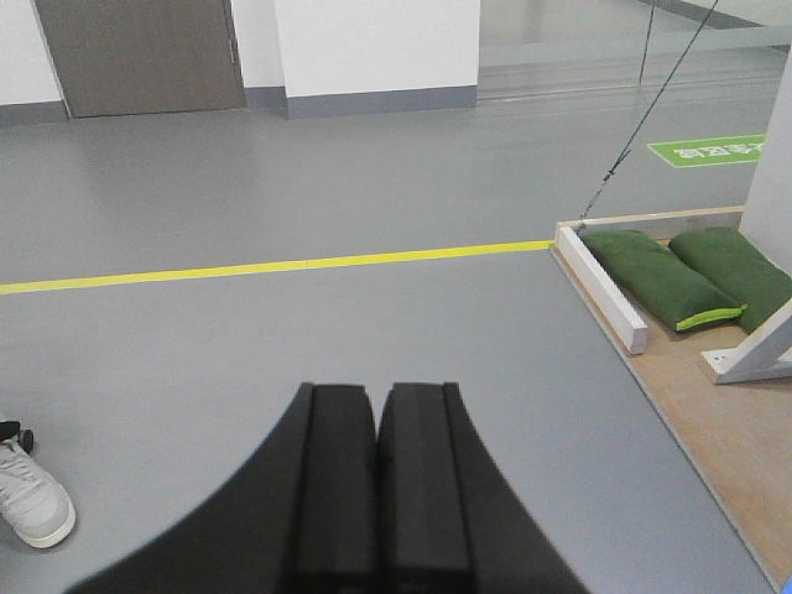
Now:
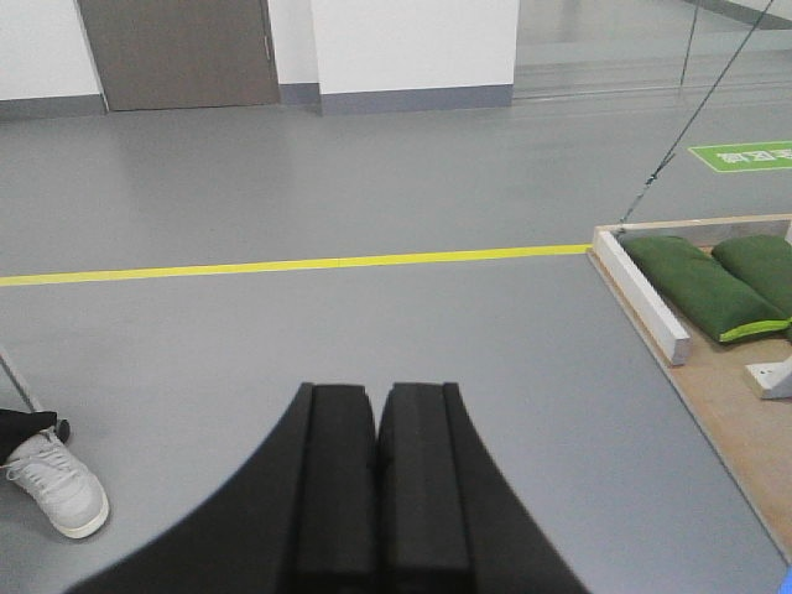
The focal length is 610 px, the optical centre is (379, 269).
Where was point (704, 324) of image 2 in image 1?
[661, 314]
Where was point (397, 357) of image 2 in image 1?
[365, 355]
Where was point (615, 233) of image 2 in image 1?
[576, 228]
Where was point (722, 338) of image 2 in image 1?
[678, 327]
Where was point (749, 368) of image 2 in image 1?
[704, 354]
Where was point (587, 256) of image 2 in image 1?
[549, 252]
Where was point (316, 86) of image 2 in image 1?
[282, 89]
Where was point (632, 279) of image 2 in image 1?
[592, 272]
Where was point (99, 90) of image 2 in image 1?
[60, 97]
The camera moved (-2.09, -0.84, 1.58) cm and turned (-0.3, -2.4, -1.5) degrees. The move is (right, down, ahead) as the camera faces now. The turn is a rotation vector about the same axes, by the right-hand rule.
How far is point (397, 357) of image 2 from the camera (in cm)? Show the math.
Same point in image 1: (365, 355)
Lens distortion: small
With the camera's turn undone = (365, 355) rotated by (0.3, 2.4, 1.5) degrees = (388, 352)
Shift in x = 388 − 397 = -9 px, too small to triangulate
Depth ≈ 147.8 cm
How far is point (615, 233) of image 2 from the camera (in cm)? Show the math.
Same point in image 1: (576, 228)
Lens distortion: small
With the camera's turn undone = (576, 228) rotated by (0.3, 2.4, 1.5) degrees = (606, 230)
Shift in x = 606 − 615 = -9 px, too small to triangulate
Depth ≈ 176.4 cm
